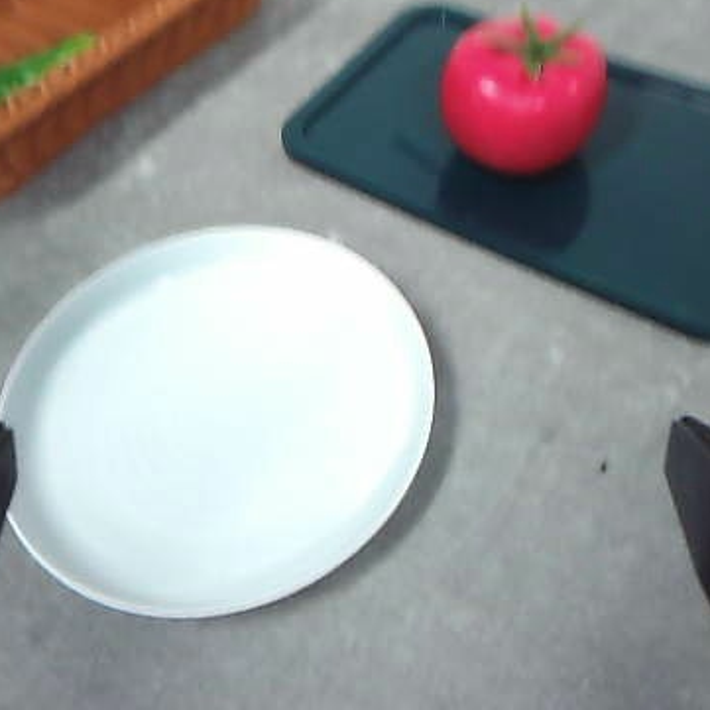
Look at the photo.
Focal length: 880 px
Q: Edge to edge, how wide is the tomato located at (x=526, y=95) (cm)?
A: Probably around 7.9 centimeters.
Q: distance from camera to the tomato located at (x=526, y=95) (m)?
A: Close to 0.420 meters.
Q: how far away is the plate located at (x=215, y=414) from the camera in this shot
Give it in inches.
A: Around 15.1 inches.
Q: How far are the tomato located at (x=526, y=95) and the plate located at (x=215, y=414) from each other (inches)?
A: Somewhere around 8.1 inches.
